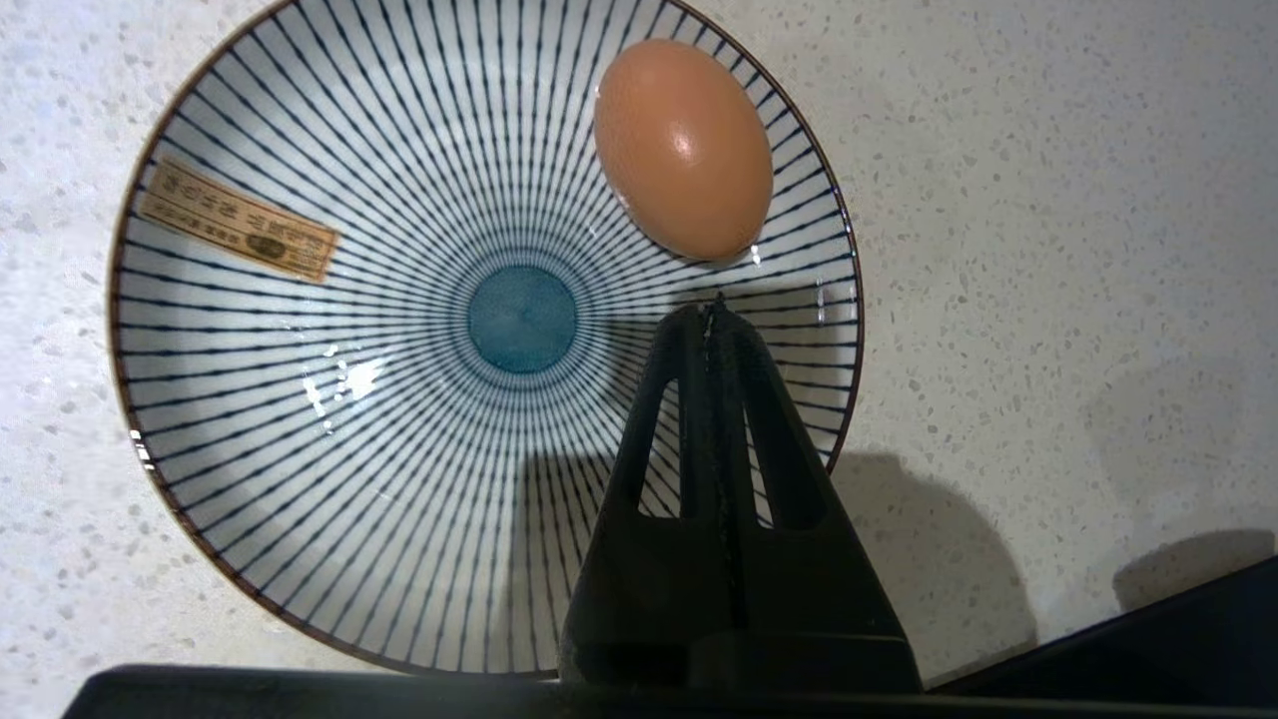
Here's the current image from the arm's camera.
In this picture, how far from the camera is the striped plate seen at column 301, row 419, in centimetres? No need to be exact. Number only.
16

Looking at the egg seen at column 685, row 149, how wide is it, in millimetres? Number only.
42

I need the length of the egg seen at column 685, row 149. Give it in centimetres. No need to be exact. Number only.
6

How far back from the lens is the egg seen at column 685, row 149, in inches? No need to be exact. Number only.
6

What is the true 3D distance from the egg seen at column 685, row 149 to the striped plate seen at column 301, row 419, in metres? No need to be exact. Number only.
0.12

